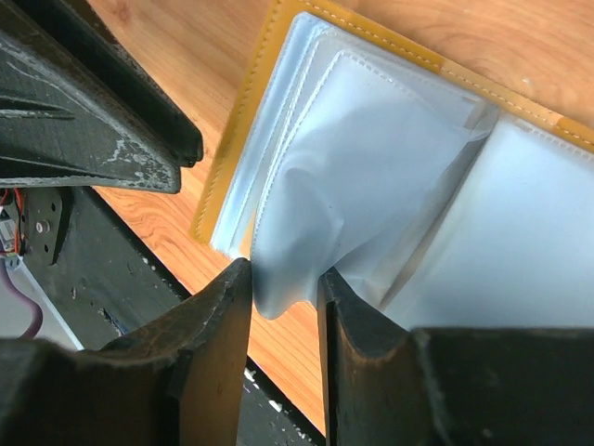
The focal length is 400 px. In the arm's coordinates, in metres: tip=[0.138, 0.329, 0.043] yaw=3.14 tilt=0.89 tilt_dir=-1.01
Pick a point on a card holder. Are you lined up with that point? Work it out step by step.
Card holder: at (551, 242)
Where the gripper would land if lowered straight down: (284, 268)
Error right in the picture ≈ 0.083 m
Error up in the picture ≈ 0.015 m
Picture right, in the arm's axes = (cos(yaw), sin(yaw)) = (cos(3.14), sin(3.14)) = (-1.000, 0.002)
Picture up, in the arm's axes = (-sin(yaw), cos(yaw)) = (-0.002, -1.000)
Move = error right × picture right + error up × picture up = 0.083 × (-1.000, 0.002) + 0.015 × (-0.002, -1.000) = (-0.083, -0.015) m
Target = tip + move = (0.138, 0.329) + (-0.083, -0.015) = (0.055, 0.314) m
Length of the move = √((-0.083)² + (-0.015)²) = 0.084 m
Lined up (within 0.02 m)? 0.084 ≥ 0.02, so no
